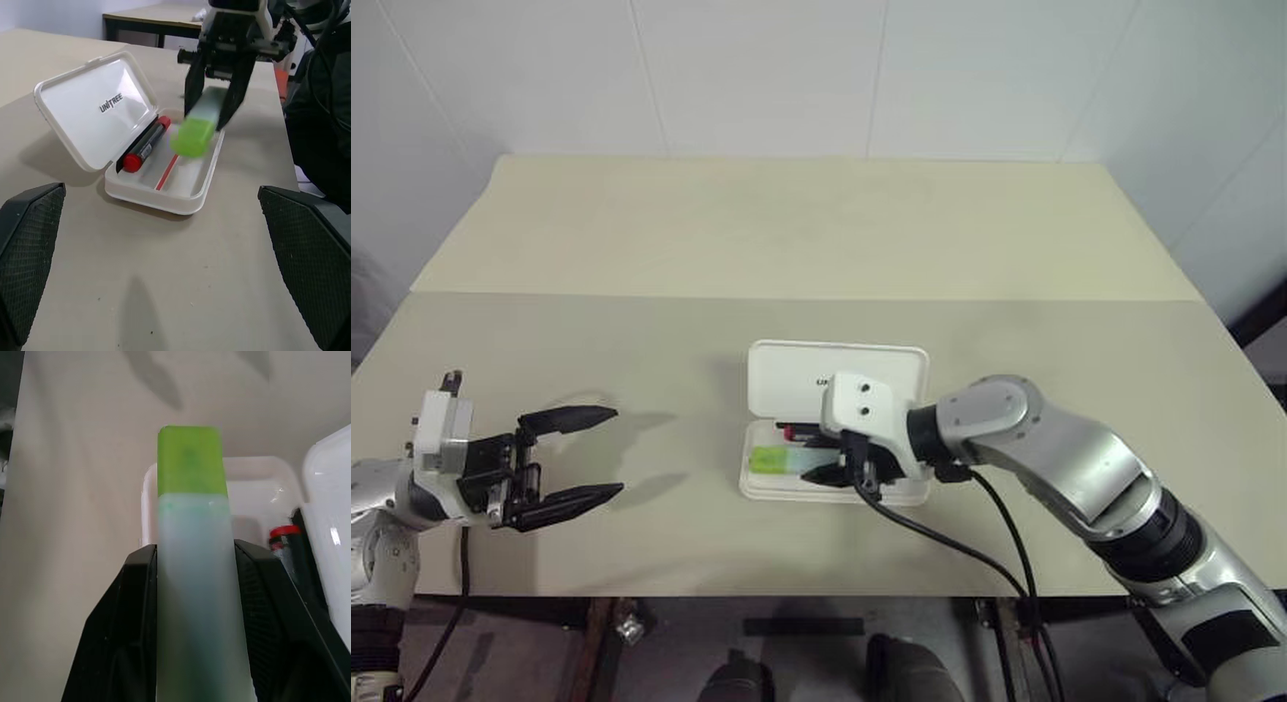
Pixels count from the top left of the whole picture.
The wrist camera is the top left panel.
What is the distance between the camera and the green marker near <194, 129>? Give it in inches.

Looks like 9.7 inches.

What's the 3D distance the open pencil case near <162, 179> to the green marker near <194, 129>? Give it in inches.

Estimated: 2.2 inches.

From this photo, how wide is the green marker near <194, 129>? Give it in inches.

1.2 inches

